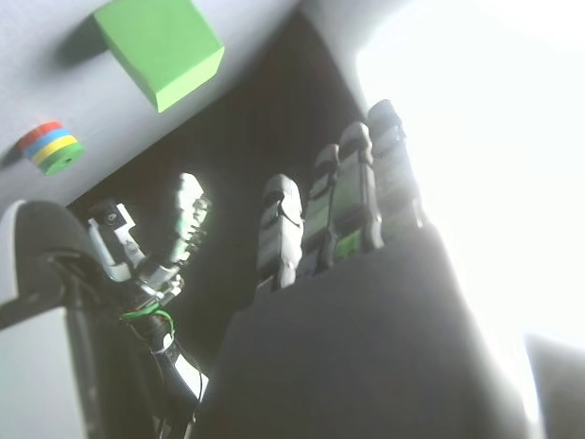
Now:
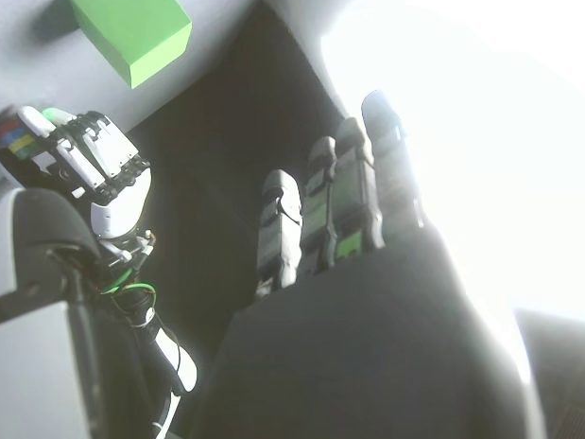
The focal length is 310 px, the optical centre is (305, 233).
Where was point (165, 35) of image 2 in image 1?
[195, 61]
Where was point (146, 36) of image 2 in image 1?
[174, 62]
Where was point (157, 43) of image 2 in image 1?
[186, 70]
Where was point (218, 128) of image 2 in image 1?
[247, 139]
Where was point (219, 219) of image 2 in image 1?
[243, 230]
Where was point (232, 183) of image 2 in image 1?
[257, 194]
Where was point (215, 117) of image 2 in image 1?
[243, 128]
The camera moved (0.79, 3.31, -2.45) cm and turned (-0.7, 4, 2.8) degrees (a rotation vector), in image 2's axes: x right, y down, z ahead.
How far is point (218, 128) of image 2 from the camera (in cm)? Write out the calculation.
Same point in image 1: (247, 139)
Lens distortion: small
Corrected for the turn = (247, 139) rotated by (0.7, -4, -2.8) degrees = (219, 137)
Parallax in y = 137 - 128 = 9 px, too small to triangulate
Depth by eye ≈ 89.3 cm
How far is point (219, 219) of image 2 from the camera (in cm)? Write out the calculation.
Same point in image 1: (243, 230)
Lens distortion: small
Corrected for the turn = (243, 230) rotated by (0.7, -4, -2.8) degrees = (220, 230)
Parallax in y = 230 - 219 = 11 px
Pixels from centre = 230 - 233 = -3 px
Depth = (focal length * move down - pixels from centre * move ahead) / parallax = (310 * 3.31 - (-3) * (-2.45)) / 11 = (1026.1 - 7.35) / 11 = 1018.75 / 11 = 92.6 cm
